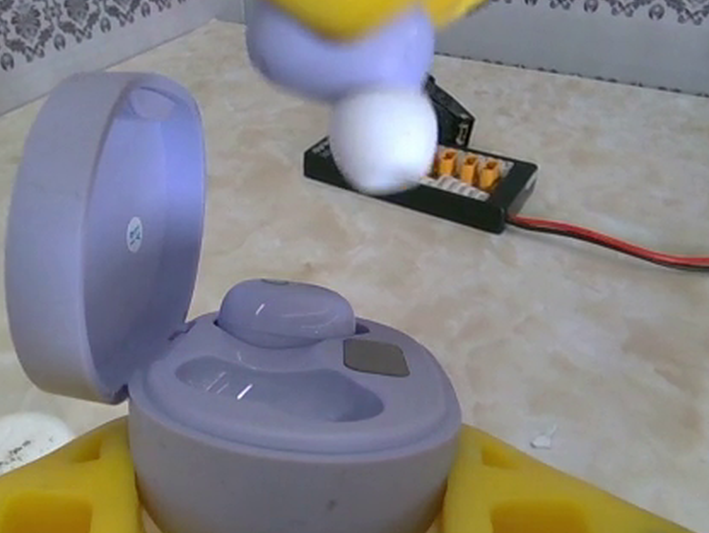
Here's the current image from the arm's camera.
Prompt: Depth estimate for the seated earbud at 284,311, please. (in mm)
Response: About 97 millimeters.

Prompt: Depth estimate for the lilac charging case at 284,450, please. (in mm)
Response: About 65 millimeters.

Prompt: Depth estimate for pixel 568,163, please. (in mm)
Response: About 493 millimeters.

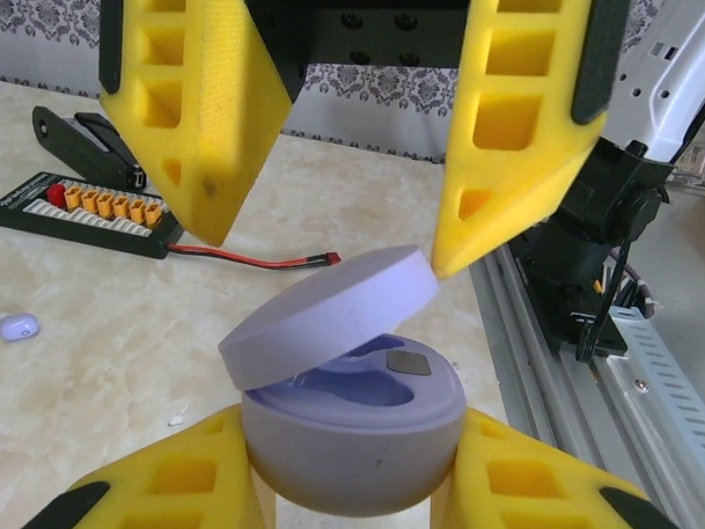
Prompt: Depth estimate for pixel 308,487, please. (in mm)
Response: About 67 millimeters.

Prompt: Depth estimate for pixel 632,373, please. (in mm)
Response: About 370 millimeters.

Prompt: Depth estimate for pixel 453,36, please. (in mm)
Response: About 130 millimeters.

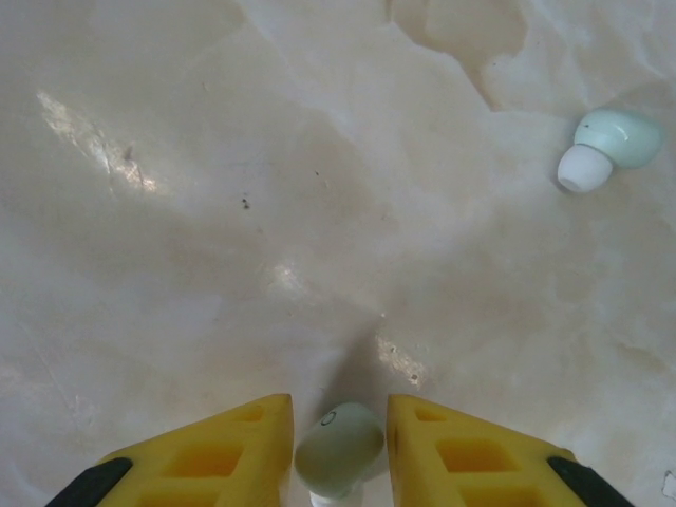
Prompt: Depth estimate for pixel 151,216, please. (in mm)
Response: About 87 millimeters.

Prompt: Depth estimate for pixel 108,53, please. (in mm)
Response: About 82 millimeters.

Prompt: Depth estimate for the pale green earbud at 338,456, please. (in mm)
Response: About 89 millimeters.

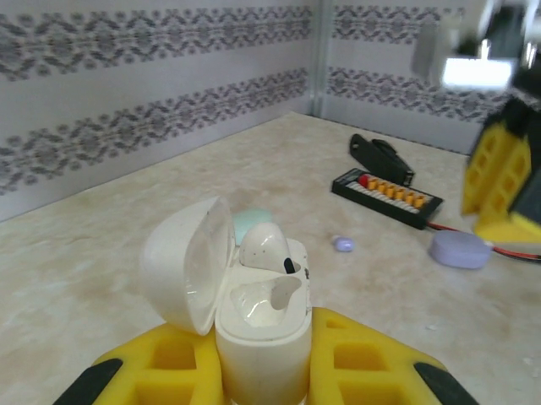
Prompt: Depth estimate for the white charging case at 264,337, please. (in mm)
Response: About 62 millimeters.

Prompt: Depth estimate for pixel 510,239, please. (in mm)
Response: About 186 millimeters.

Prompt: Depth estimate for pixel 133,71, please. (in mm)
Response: About 506 millimeters.

